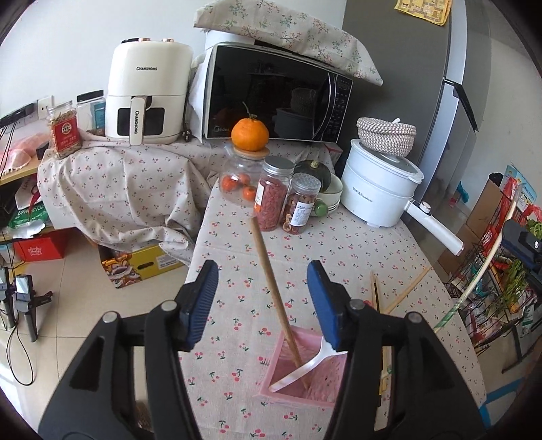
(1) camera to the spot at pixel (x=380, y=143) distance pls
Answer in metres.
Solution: Close to 0.444 metres.
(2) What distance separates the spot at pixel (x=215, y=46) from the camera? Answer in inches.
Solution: The depth is 13.7 inches.
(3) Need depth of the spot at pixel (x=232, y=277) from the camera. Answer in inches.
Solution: 12.9 inches or so.
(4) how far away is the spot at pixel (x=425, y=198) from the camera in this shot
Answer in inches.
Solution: 22.8 inches.
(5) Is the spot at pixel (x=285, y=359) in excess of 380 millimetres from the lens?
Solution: No.
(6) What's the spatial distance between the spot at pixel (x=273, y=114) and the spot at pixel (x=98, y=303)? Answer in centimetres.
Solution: Best guess: 80.0 centimetres.
